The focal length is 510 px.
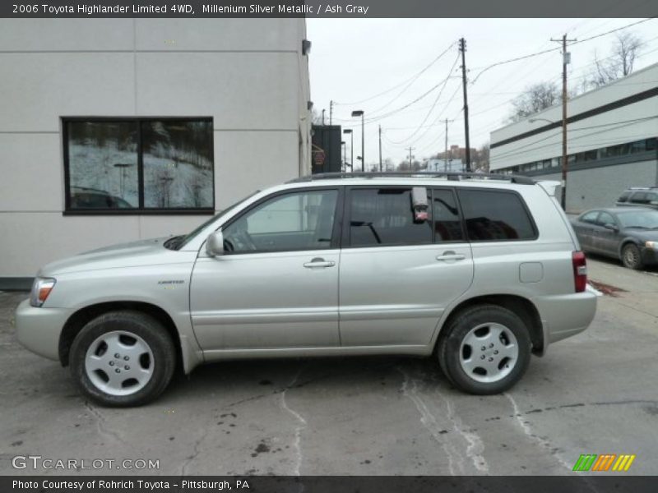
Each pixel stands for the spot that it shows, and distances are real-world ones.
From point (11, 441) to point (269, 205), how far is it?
2469 mm

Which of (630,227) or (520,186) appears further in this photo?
(630,227)

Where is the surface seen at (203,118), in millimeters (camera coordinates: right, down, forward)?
(-2011, -2051, 8164)

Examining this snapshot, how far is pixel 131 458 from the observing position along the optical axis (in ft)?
10.7

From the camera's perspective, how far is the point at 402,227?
412 cm

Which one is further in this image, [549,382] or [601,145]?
[601,145]

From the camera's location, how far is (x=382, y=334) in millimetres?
4059

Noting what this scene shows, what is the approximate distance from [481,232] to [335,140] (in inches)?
720

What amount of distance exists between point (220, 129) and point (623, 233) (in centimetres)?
936

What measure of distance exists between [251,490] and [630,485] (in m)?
2.17

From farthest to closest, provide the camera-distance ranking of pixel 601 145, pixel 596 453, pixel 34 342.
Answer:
pixel 601 145 > pixel 34 342 > pixel 596 453

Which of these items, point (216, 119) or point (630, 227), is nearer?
point (216, 119)

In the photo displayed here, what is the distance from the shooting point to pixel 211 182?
8.32 metres

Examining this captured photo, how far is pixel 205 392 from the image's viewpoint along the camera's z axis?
429 centimetres

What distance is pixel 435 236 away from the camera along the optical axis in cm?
412

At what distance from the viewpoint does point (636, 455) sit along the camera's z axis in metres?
3.24

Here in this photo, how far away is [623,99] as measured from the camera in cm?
3922

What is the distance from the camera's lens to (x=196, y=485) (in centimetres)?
296

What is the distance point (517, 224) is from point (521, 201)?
0.70 ft

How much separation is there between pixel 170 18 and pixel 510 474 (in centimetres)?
786

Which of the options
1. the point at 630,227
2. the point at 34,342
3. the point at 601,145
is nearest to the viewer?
the point at 34,342

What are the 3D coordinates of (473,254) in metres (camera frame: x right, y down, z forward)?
(1.16, 0.06, 4.08)

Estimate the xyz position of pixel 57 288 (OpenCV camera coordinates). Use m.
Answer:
(-2.06, 0.32, 3.87)
